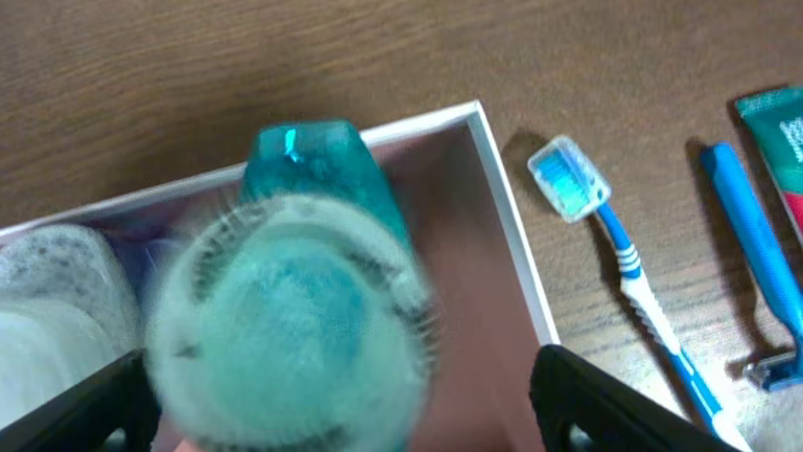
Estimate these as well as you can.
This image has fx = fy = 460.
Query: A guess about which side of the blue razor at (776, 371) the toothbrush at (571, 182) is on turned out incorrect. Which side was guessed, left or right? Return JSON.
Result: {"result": "right"}
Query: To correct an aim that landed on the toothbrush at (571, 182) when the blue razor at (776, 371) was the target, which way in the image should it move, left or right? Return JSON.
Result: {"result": "right"}
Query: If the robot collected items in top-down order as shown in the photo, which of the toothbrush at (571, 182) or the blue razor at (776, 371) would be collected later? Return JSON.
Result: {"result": "the blue razor"}
